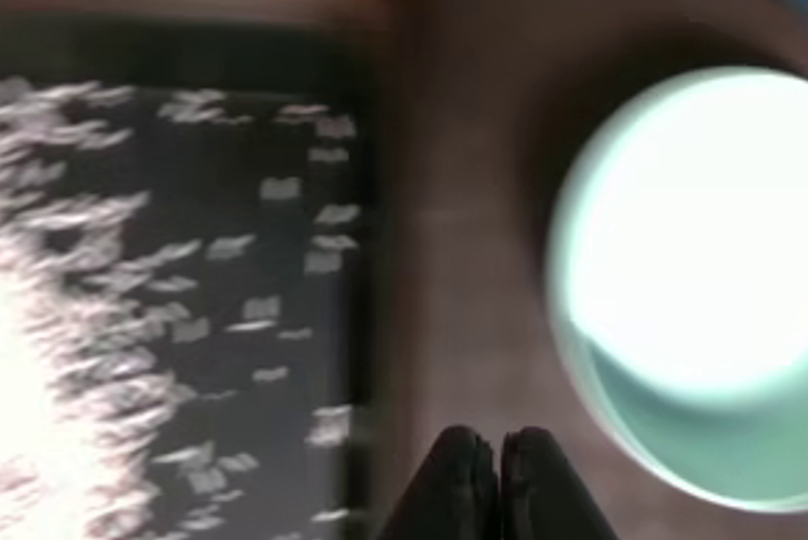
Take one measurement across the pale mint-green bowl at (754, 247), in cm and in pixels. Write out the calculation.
True size ≈ 12.0 cm
Edge pixels: (758, 70), (758, 510)
Apparent size = 510 - 70 = 440 px
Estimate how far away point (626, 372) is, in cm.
27.8
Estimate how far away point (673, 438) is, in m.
0.27
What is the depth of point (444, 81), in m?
0.29
